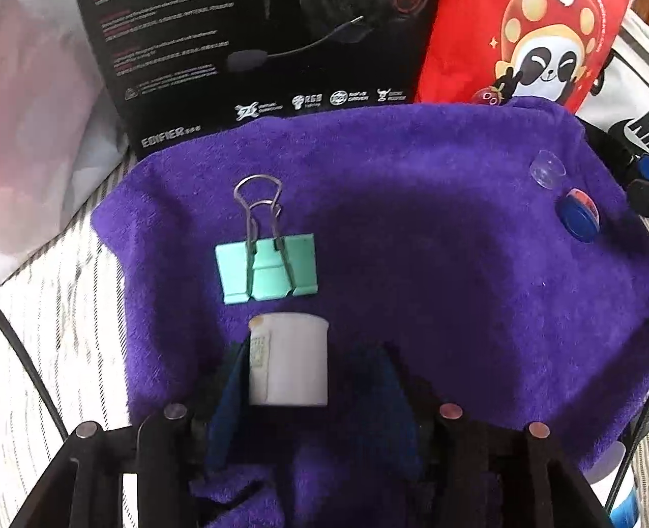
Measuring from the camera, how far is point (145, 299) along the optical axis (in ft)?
0.330

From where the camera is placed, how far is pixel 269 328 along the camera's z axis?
0.340 feet

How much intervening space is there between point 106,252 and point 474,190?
8.90 inches

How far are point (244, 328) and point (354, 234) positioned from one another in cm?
7.0

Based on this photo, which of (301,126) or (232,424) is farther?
(301,126)

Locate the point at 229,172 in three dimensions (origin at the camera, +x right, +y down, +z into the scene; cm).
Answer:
(-4.7, -4.6, 14.6)

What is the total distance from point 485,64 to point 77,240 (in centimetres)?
30.1

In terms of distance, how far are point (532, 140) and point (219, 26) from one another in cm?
23.7

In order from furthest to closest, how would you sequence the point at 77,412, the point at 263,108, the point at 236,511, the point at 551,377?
the point at 263,108
the point at 551,377
the point at 77,412
the point at 236,511

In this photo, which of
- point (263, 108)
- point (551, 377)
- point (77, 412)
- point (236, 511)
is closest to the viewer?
point (236, 511)

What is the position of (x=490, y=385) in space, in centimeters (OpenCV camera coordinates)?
(7.8, 5.6, 12.4)

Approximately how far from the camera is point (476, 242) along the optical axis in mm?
160

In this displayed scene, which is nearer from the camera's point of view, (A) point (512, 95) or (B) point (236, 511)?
(B) point (236, 511)

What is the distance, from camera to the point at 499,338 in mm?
135

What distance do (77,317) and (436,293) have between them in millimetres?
190

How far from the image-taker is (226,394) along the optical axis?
8.4 centimetres

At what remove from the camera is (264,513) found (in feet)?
0.254

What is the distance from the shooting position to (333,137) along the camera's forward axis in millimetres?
157

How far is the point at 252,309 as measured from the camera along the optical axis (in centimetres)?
13.2

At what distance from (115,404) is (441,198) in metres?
0.206

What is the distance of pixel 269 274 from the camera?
0.129 m

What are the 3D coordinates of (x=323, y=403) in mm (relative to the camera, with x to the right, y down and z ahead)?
(0, 47, 99)
